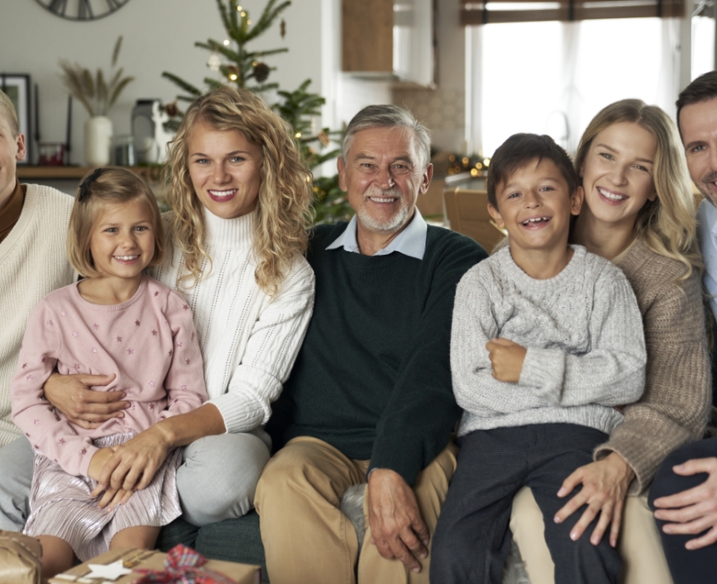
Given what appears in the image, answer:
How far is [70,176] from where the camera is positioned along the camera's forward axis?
4.68 metres

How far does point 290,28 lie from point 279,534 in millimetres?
3752

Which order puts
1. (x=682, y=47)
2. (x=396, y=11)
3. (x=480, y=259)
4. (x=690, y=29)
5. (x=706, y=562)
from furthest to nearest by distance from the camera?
(x=682, y=47) → (x=396, y=11) → (x=690, y=29) → (x=480, y=259) → (x=706, y=562)

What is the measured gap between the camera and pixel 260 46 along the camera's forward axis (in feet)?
15.6

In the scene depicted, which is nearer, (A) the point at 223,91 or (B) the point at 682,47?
(A) the point at 223,91

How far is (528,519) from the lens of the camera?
157cm

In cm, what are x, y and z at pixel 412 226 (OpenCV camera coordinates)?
(14, -17, 204)

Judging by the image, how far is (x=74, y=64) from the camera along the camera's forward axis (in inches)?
191

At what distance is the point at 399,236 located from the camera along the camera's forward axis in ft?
6.60

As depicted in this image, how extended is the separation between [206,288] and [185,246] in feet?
0.41

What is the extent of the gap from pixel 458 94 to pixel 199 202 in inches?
257

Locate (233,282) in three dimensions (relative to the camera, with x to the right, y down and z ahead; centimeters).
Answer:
(-31, -2, 195)

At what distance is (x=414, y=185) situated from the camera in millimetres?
2042

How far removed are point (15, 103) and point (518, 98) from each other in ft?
16.8

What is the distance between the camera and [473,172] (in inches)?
279

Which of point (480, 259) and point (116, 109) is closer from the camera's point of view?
point (480, 259)

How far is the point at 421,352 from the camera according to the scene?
5.97 feet

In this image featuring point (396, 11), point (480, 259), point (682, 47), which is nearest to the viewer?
point (480, 259)

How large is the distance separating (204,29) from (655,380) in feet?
12.8

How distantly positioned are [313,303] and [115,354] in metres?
0.50

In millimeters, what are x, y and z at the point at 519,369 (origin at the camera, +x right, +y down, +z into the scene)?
(325, 157, 1597)

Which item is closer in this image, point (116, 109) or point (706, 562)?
point (706, 562)

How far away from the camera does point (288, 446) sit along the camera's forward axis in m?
1.89
